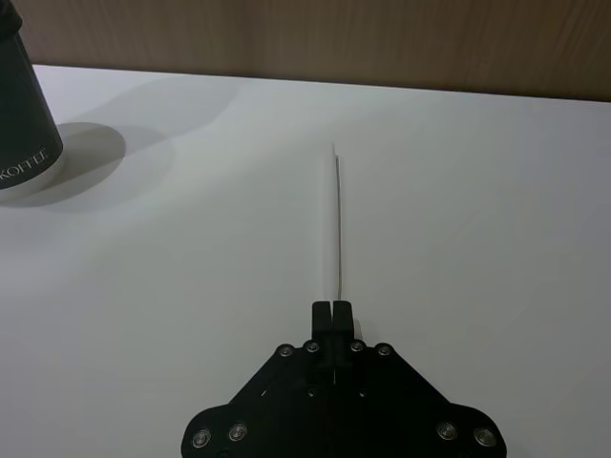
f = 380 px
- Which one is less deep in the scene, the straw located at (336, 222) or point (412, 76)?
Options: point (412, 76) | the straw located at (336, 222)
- the straw located at (336, 222)
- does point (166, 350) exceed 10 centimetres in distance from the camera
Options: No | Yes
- Yes
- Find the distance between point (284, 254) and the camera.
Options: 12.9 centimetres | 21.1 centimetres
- 21.1 centimetres
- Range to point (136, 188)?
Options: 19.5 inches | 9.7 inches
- 9.7 inches
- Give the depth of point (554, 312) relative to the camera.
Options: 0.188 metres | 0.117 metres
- 0.188 metres
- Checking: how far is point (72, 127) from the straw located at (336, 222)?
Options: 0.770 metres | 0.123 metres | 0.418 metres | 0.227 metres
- 0.227 metres
